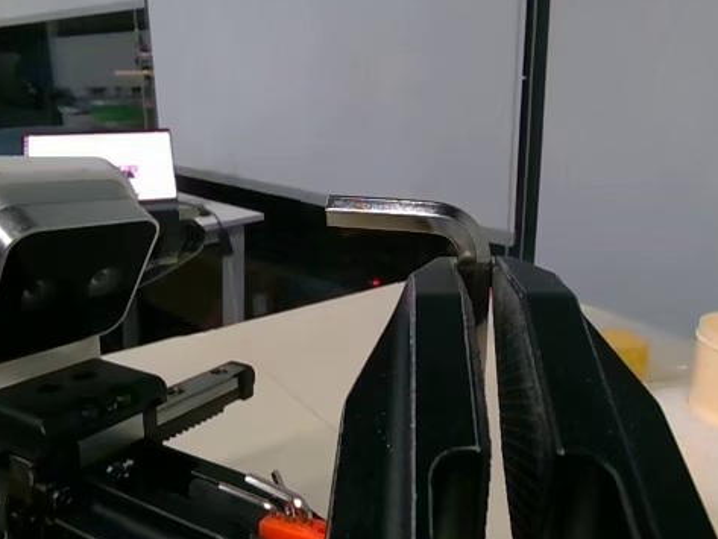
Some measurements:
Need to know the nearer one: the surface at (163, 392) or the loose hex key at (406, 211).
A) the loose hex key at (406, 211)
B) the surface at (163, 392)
A)
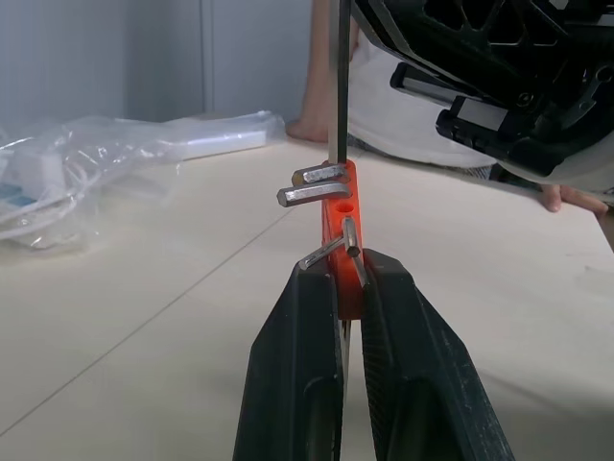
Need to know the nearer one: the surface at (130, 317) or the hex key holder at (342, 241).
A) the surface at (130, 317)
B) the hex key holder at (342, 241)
B)
